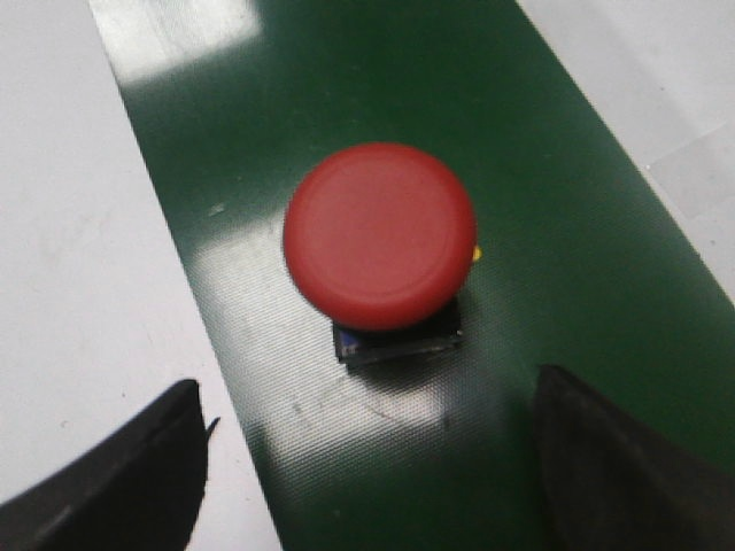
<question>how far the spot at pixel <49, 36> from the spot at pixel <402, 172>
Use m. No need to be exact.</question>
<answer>0.30 metres</answer>
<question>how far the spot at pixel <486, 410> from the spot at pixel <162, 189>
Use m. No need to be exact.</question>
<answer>0.13 metres</answer>
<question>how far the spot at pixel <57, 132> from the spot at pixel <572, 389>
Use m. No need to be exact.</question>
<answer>0.29 metres</answer>
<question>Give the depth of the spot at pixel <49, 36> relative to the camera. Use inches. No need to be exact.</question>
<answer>12 inches</answer>
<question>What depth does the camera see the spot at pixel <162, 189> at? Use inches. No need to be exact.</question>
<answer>8 inches</answer>
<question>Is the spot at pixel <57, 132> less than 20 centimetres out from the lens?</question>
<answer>No</answer>
